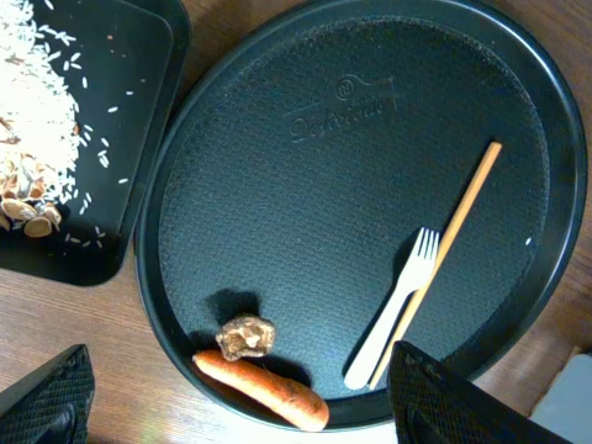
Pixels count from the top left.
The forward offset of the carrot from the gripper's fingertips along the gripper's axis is 16.6cm.
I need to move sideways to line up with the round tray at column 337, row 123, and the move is 6.8cm right.
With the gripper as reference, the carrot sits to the right.
